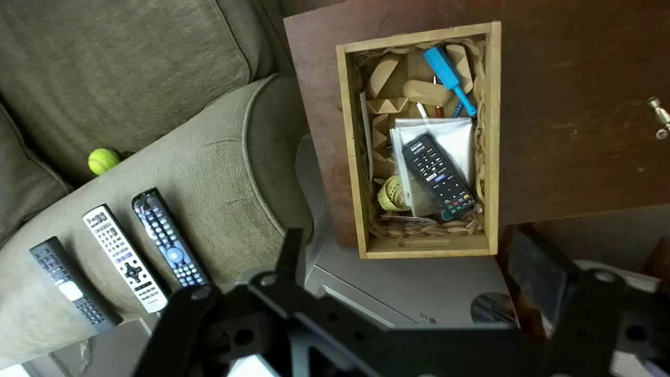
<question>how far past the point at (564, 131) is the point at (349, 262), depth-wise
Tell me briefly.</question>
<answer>10.6 cm.</answer>
